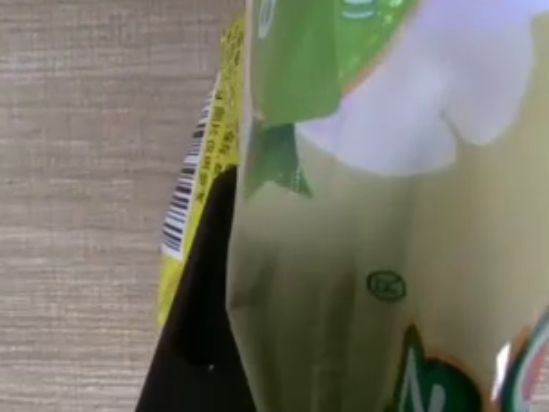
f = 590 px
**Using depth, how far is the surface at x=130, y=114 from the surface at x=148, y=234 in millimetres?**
38 millimetres.

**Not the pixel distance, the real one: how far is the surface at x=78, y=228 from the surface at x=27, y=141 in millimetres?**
31 millimetres.

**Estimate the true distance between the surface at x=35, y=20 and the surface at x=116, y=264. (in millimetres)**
80 millimetres.

